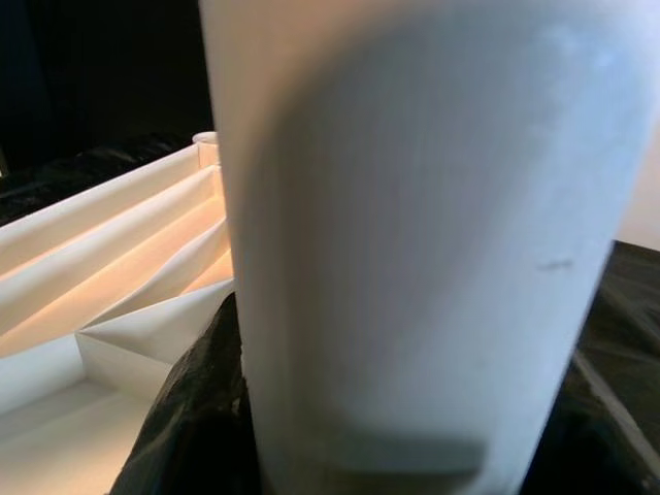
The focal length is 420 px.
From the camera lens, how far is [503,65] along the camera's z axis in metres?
0.04

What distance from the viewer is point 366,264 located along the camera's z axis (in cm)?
4.8

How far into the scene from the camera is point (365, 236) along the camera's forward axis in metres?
0.05

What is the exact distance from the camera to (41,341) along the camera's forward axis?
0.739 ft

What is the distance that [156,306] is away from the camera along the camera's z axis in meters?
0.24

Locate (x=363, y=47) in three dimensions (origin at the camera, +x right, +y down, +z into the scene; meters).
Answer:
(0.003, -0.019, 0.040)

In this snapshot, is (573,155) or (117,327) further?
(117,327)

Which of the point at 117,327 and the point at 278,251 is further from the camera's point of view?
the point at 117,327

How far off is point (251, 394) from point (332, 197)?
3.1 centimetres

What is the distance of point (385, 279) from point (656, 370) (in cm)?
32.1

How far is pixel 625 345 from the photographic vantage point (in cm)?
29.8

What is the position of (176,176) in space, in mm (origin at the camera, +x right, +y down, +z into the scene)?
(-152, -65, 415)

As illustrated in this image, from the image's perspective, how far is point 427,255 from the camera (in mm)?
47

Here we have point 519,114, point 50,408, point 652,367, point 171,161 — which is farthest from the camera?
point 171,161

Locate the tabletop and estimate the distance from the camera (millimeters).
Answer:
(191, 413), 56 millimeters

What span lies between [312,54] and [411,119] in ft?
0.04

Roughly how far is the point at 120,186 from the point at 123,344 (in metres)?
0.18

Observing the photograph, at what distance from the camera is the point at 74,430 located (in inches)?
7.41
